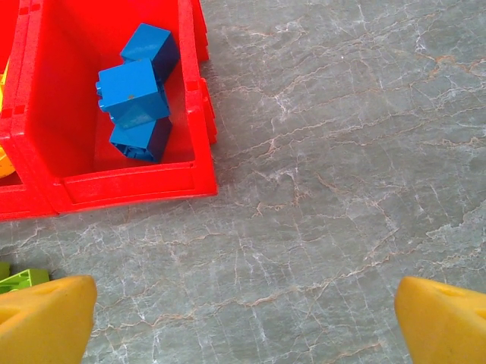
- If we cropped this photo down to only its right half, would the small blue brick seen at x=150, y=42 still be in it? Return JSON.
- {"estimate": "no"}
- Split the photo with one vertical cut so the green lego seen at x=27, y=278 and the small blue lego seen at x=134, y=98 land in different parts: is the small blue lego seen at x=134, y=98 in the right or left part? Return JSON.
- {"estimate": "right"}
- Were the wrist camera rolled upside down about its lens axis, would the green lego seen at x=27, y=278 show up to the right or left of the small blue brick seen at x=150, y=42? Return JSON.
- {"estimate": "right"}
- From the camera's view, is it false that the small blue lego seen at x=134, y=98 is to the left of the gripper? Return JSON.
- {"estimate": "no"}
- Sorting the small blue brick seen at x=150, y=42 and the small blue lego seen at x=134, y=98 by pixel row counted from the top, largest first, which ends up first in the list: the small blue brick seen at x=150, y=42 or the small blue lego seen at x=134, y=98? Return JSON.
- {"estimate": "the small blue lego"}
